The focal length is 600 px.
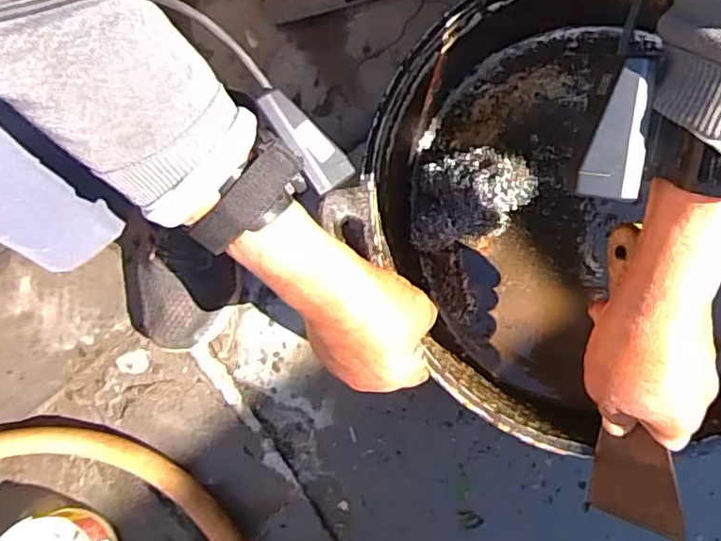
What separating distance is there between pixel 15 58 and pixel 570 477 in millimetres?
565

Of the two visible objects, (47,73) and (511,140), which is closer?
(47,73)

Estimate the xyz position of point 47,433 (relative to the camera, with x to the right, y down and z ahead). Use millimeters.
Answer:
(-313, 164, 653)

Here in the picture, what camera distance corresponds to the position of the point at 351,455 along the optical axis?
622mm

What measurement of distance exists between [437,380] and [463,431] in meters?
0.201

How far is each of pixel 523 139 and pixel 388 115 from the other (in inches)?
5.28

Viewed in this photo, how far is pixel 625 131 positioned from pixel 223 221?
0.216m

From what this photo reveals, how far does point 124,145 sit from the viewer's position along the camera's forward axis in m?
0.309

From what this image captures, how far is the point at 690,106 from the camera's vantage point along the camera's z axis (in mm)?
255

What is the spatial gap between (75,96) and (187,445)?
455mm

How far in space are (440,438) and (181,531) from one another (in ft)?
0.923

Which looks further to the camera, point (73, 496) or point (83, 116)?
point (73, 496)

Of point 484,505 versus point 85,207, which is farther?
point 484,505

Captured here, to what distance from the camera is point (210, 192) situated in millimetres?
335

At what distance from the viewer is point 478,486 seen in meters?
0.601

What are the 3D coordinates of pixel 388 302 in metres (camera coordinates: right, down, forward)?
(0.019, 0.020, 0.389)

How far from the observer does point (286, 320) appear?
0.657 metres

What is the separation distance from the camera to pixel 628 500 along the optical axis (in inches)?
15.66

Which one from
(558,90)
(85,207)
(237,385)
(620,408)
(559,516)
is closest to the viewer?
(620,408)

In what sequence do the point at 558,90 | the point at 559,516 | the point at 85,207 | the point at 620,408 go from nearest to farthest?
the point at 620,408, the point at 85,207, the point at 558,90, the point at 559,516

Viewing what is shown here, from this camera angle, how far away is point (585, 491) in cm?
58.8

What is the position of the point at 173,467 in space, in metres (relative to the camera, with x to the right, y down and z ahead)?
(-0.186, 0.198, 0.636)

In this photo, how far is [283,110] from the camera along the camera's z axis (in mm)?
365
